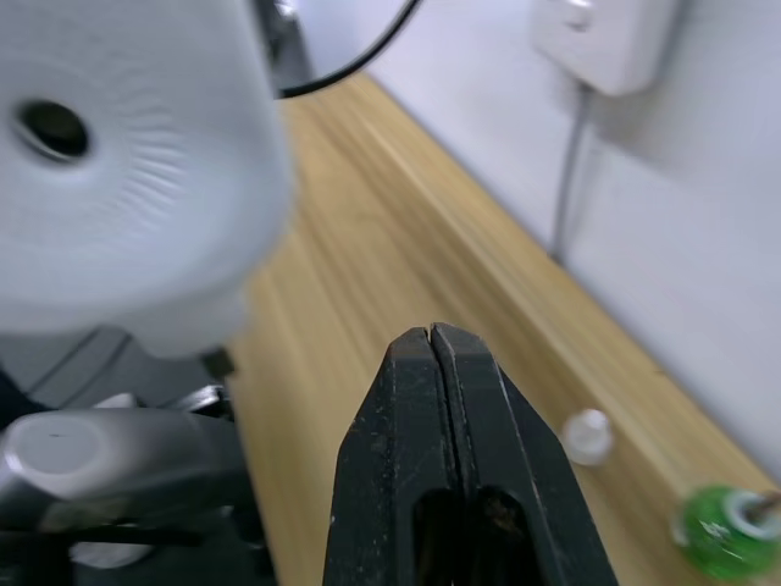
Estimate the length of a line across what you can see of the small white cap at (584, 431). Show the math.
Actual size ~ 3.5 cm
Endpoints: (577, 414), (599, 464)
Apparent size = sqrt((599 - 577)**2 + (464 - 414)**2) = 55 px
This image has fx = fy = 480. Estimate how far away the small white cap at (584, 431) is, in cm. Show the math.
Distance = focal length * actual size / apparent size = 480 * 3.5 / 55 = 30.5 cm
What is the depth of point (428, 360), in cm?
7.7
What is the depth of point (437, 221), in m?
0.479
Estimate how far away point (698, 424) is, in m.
0.325
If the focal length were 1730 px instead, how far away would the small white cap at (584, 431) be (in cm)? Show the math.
Distance = focal length * actual size / apparent size = 1730 * 3.5 / 55 = 110.1 cm
